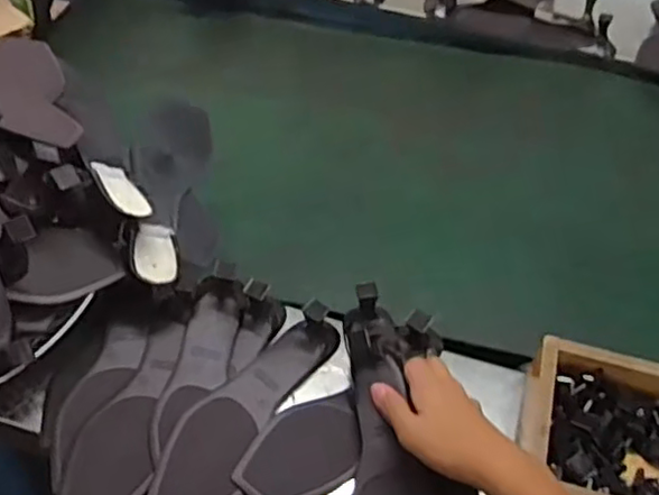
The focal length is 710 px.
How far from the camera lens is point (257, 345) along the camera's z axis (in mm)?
653

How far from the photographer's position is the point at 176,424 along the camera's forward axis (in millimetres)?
589

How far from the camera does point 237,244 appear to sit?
0.858m

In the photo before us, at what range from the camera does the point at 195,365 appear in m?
0.620

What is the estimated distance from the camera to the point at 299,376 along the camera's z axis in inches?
24.74

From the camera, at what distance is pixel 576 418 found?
59.9 centimetres

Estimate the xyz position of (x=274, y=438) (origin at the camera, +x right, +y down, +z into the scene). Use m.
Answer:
(-0.047, 0.160, 0.592)

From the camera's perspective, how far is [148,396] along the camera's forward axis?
1.983ft

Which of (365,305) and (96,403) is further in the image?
(365,305)

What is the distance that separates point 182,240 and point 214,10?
0.606 metres

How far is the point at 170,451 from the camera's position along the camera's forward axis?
56.9cm

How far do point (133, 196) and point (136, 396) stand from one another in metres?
0.176

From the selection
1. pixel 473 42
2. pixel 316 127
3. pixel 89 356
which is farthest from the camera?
pixel 473 42

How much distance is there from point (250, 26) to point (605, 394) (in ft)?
2.500

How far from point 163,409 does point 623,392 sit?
392 mm

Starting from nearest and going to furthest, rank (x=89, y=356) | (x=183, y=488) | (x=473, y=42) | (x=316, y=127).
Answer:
(x=183, y=488) < (x=89, y=356) < (x=316, y=127) < (x=473, y=42)

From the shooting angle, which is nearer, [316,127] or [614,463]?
[614,463]

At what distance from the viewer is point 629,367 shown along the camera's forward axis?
604mm

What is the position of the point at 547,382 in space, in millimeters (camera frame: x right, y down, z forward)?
(179, 111, 589)

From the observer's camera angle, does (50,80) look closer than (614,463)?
No

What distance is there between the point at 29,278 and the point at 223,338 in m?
0.173

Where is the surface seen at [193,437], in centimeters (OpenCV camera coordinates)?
(-11.4, 15.9, 58.7)
